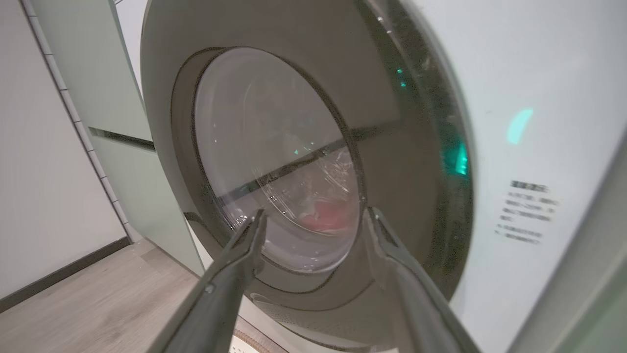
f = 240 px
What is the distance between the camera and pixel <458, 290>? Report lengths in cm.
Somewhere near 22.1 cm.

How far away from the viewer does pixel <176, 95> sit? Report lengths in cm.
I'd say 33.9 cm.

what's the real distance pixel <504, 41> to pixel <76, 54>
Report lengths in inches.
I get 34.6 in.

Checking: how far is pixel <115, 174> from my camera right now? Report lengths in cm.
82.0 cm, roughly.

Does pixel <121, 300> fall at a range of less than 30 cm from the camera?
no

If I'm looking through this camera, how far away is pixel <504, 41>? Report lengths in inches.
Roughly 5.4 in.

